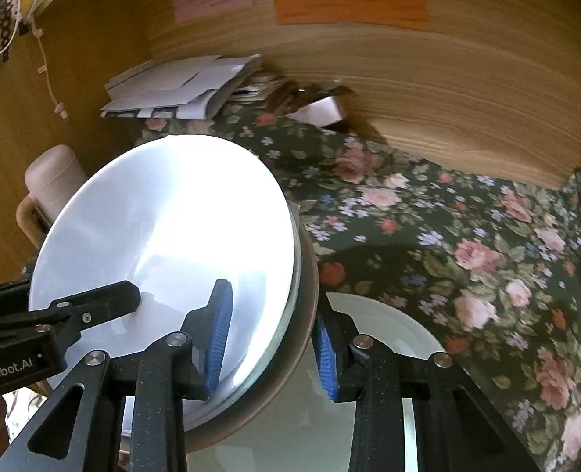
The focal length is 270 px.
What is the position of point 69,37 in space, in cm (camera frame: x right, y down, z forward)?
(-31.7, -29.0, 21.2)

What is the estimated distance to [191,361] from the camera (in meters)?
0.069

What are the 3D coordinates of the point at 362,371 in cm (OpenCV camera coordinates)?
(2.2, 4.0, 7.1)

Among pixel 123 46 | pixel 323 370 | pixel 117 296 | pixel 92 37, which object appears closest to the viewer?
pixel 323 370

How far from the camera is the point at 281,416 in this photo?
0.545 ft

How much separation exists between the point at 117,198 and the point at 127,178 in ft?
0.047

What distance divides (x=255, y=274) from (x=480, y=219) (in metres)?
0.311

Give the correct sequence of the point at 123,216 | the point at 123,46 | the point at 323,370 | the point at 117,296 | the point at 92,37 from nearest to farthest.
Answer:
the point at 323,370, the point at 117,296, the point at 123,216, the point at 92,37, the point at 123,46

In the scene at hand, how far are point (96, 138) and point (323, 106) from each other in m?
0.346

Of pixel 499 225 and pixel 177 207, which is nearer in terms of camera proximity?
pixel 177 207

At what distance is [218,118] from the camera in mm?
295

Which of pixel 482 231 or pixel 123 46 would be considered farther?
pixel 123 46

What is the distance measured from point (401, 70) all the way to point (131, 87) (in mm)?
410

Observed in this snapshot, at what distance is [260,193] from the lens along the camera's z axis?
0.369 feet

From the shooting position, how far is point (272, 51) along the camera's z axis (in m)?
0.334

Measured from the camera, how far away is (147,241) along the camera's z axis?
154mm

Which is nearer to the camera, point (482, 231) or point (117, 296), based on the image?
point (117, 296)

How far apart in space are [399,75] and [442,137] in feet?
0.365

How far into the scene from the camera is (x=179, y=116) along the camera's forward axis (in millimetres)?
270

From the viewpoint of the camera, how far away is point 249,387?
0.075m

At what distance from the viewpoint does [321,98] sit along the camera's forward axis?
0.308m

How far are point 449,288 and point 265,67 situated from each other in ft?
1.257

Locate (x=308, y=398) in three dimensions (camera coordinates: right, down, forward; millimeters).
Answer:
(16, 120, 175)
